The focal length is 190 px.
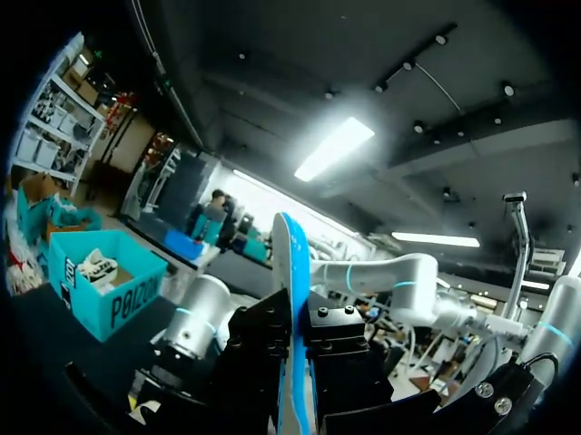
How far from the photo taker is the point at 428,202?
8.784 feet

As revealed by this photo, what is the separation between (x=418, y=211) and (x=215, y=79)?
4.368m

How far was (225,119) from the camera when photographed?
3422 millimetres

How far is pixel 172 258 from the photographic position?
126.6 cm

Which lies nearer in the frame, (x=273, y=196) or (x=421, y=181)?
(x=421, y=181)

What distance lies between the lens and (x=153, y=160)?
110.84 inches

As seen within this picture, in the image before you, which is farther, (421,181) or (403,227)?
(403,227)

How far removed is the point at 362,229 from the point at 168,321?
4.583 metres

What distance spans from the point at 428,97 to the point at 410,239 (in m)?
3.417

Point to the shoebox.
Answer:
(101, 291)

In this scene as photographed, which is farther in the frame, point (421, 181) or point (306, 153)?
point (306, 153)

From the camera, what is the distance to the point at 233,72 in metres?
2.121

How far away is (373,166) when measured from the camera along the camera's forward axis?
107.45 inches

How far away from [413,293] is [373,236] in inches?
176.99

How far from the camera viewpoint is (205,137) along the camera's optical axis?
3654 millimetres

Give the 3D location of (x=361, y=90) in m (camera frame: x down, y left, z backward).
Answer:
(-1.486, -0.741, -1.684)

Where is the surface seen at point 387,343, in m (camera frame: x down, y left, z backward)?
(1.383, -1.048, -1.695)

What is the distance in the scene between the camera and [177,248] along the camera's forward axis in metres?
1.357

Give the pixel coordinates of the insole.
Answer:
(292, 273)
